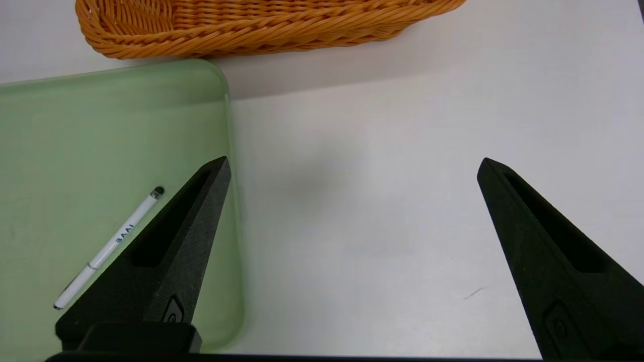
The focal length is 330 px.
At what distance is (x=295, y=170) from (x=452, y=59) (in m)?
0.188

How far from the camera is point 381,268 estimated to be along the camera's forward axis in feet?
0.959

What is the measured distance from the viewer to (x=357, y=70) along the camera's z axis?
0.320 meters

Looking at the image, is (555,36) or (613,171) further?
(555,36)

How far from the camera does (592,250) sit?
0.077 metres

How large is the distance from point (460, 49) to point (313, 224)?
224 millimetres

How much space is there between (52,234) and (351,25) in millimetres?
329

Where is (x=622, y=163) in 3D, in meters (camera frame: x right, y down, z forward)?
(0.275, -0.018, 0.299)

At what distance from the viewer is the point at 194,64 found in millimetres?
318

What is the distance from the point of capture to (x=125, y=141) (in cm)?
31.6

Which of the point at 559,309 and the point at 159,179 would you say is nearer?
the point at 559,309

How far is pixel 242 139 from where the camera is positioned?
0.314 metres

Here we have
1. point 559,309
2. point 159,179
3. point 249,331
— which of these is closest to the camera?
point 559,309

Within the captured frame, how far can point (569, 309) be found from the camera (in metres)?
0.070

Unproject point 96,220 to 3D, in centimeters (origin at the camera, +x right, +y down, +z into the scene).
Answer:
(-21.5, 3.6, 30.5)

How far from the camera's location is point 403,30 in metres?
0.323

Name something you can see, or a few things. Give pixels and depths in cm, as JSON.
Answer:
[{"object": "orange basket", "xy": [241, 30], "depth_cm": 23.9}]

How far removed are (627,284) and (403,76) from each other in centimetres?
27.9
